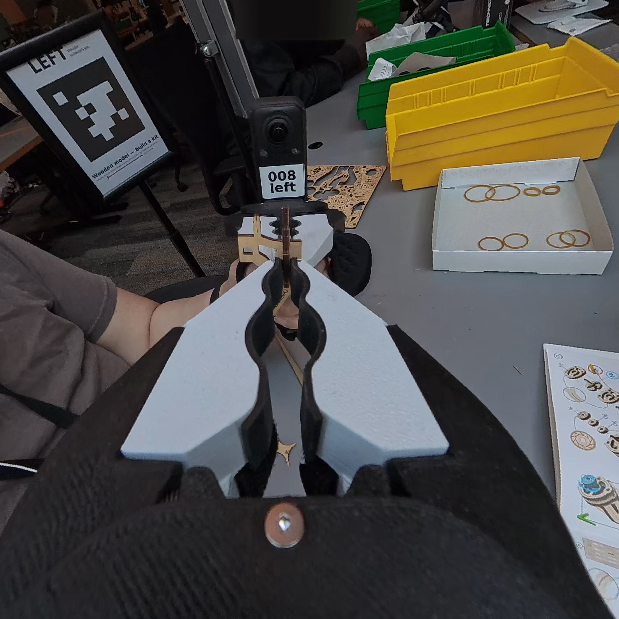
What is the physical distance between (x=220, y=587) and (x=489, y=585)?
35 mm

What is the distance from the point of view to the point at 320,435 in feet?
0.238

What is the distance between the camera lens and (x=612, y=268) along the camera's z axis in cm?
38.1

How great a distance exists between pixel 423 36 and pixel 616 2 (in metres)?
3.313

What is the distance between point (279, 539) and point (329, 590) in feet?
0.036

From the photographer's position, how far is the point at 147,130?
0.756 meters

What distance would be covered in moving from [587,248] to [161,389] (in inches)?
19.13

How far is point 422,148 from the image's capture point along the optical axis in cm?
49.3

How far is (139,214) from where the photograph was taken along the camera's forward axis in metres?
2.402

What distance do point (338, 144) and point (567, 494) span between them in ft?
2.345

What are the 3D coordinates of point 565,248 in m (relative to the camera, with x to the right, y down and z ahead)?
(0.295, -0.074, 0.409)

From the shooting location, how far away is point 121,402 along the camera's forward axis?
73 millimetres

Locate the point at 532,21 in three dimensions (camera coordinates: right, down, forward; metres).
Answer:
(0.613, -0.806, 0.928)

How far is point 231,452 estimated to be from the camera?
0.230 ft

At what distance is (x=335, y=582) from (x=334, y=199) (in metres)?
0.580

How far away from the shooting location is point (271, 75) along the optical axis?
0.869 m

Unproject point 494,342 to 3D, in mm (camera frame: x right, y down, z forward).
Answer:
(187, 31, 360)

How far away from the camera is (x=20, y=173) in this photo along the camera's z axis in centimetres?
296.7
